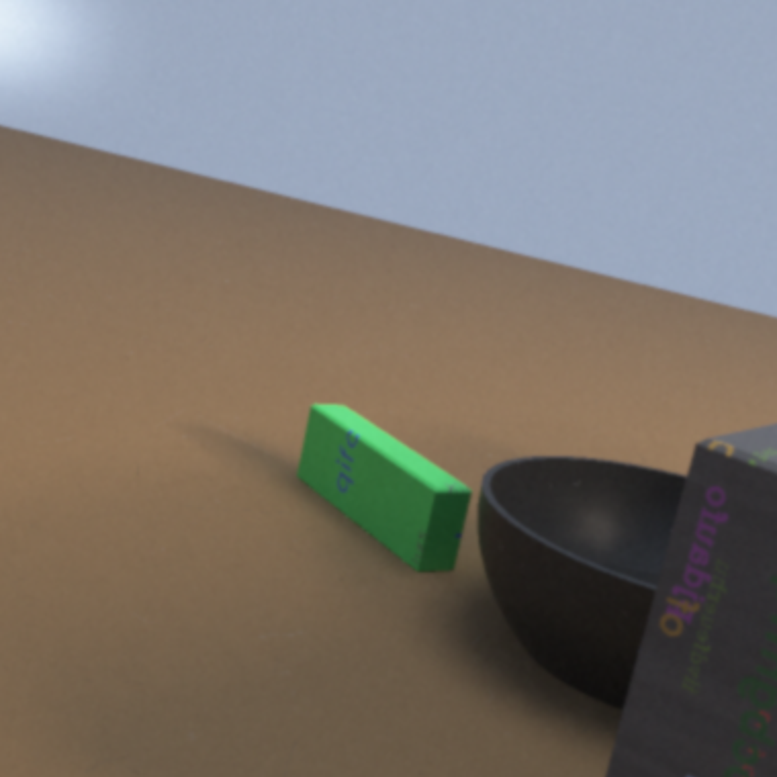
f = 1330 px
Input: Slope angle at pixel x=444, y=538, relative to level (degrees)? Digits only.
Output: 90
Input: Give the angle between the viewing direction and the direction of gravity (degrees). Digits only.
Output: 77
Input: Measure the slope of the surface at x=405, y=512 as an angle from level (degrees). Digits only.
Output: 90
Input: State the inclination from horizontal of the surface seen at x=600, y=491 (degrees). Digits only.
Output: 79
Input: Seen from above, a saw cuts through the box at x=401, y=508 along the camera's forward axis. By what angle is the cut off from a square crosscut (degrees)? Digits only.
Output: 59
